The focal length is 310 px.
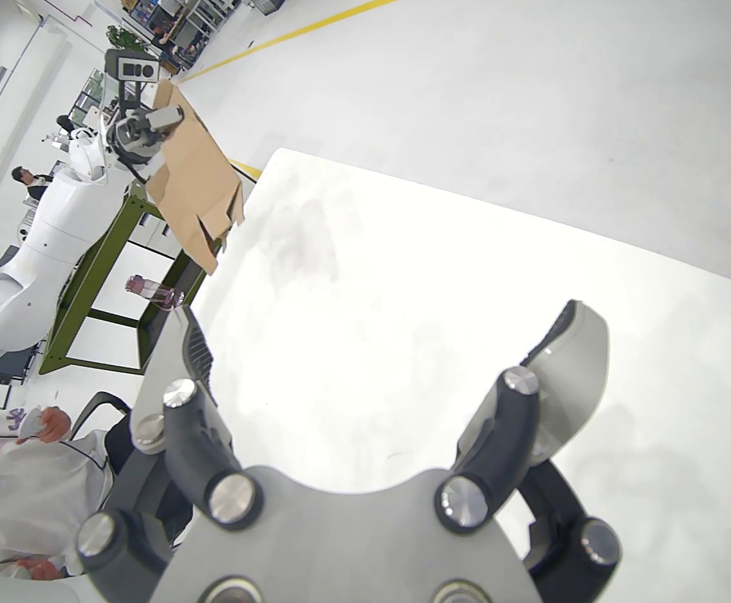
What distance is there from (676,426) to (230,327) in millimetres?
653

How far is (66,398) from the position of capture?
2.78 metres

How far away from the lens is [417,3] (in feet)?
5.44

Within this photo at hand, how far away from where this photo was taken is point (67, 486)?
0.71 m

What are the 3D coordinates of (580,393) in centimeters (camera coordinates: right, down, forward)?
(5.3, 2.3, 7.4)

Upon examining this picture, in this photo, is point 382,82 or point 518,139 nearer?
point 518,139

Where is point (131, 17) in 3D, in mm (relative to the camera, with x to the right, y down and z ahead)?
(-3426, -4134, 3805)

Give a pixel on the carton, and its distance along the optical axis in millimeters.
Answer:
(197, 173), 390 millimeters

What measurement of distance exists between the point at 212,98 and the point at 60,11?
3.52 metres

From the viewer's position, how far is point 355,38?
196.5cm

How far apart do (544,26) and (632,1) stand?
1.008 feet

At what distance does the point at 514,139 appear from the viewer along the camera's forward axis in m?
1.04

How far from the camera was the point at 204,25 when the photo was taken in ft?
13.01

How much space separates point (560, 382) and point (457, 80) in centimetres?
162.5

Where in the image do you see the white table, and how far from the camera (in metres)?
[448, 296], 0.352 metres

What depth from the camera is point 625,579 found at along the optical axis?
8.01 inches

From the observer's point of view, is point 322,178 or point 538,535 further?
point 322,178

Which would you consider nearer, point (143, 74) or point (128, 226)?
point (143, 74)

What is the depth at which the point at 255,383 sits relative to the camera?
529 millimetres
